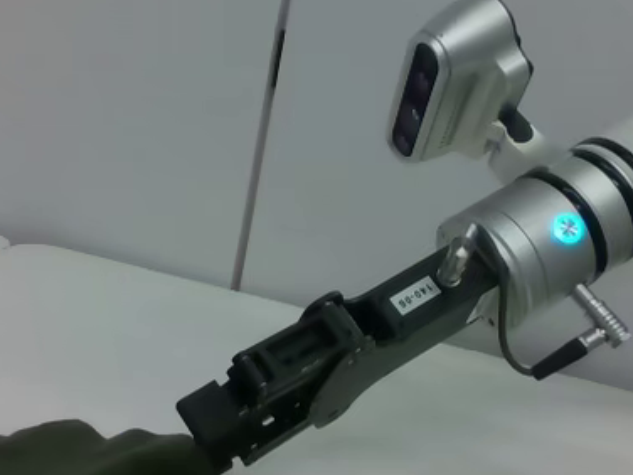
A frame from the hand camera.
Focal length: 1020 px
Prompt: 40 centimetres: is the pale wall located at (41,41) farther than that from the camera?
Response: yes

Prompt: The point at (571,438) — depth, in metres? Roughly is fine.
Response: 0.63 metres

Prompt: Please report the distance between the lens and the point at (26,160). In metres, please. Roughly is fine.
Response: 0.83 metres

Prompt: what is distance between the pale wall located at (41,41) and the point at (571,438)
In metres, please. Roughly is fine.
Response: 0.49 metres

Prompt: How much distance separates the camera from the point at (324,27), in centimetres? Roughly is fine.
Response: 75 centimetres

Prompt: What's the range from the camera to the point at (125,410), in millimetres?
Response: 538 millimetres

